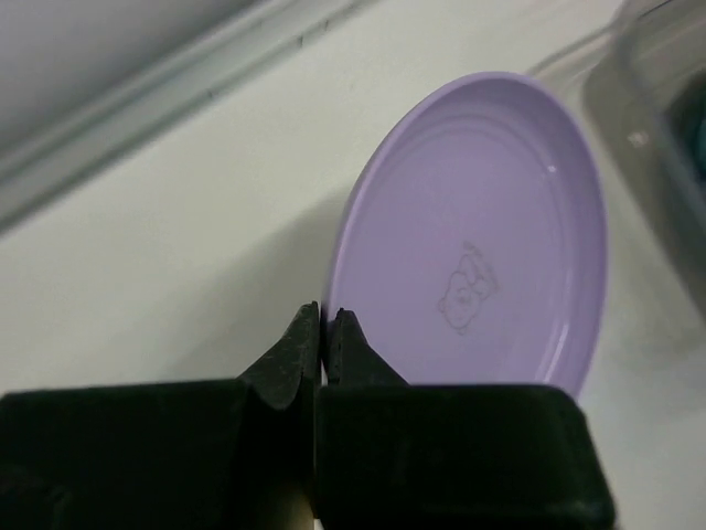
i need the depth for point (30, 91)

~286 millimetres.

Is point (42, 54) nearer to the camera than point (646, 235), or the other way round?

Point (42, 54).

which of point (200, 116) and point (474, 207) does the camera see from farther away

Point (200, 116).

